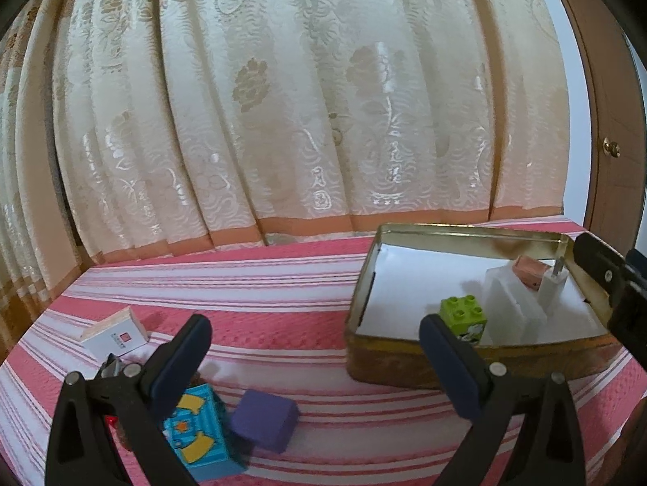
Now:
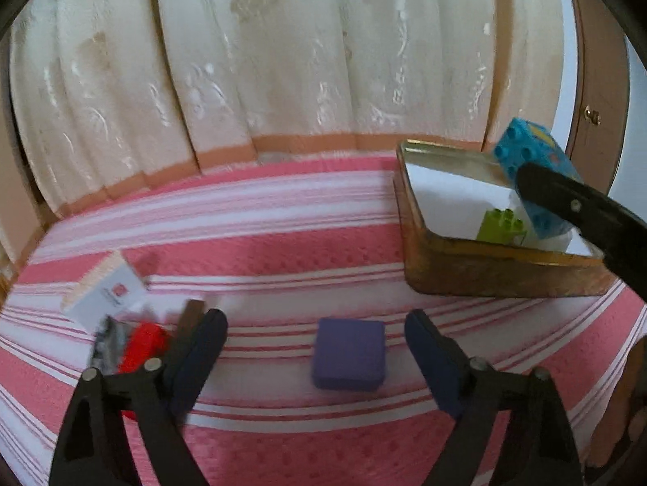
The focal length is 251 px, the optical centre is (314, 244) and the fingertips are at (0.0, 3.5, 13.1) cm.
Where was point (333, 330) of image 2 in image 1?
[253, 399]
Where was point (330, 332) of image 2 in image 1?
[250, 400]
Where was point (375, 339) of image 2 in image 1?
[283, 413]
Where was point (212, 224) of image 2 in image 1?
[206, 297]
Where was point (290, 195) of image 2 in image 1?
[275, 277]
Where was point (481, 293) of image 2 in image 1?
[420, 386]
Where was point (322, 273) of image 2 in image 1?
[274, 352]
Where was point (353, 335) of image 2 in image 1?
[266, 405]
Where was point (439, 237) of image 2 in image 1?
[354, 335]
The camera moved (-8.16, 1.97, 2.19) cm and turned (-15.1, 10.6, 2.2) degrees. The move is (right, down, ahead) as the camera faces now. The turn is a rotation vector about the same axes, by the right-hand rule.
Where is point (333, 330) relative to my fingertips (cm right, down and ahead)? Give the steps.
Same point in image 1: (253, 399)
Lens distortion: too large to triangulate
Depth ≈ 14.3 cm
Right of the camera ≈ 1.1 cm
Down from the camera ≈ 5.1 cm
From the fingertips = (right, down, depth) - fingertips = (1.1, 5.1, 14.3) - (0.0, 3.5, 13.1) = (1.1, 1.6, 1.2) cm
Would the fingertips close on that exact spot? no
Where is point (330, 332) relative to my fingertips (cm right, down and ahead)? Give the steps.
Same point in image 1: (250, 400)
Lens distortion: too large to triangulate
Depth ≈ 14.3 cm
Right of the camera ≈ 0.9 cm
Down from the camera ≈ 5.2 cm
From the fingertips = (right, down, depth) - fingertips = (0.9, 5.2, 14.3) - (0.0, 3.5, 13.1) = (0.9, 1.7, 1.2) cm
Would the fingertips close on that exact spot? no
